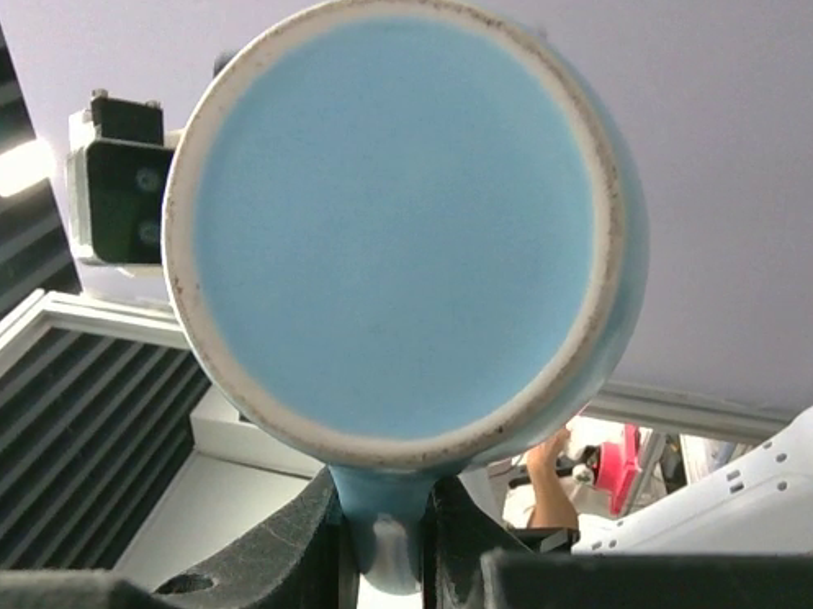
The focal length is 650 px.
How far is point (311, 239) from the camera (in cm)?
8.9
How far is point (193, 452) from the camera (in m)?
3.86
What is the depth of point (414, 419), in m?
0.09
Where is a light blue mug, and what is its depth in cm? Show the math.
Location: (406, 238)
Opposite edges: (211, 85), (571, 415)
Apparent size = sqrt((571 - 211)**2 + (415 - 85)**2) = 488 px
True size ~ 6.9 cm
Distance from the camera = focal length * true size / apparent size = 650 * 6.9 / 488 = 9.2 cm
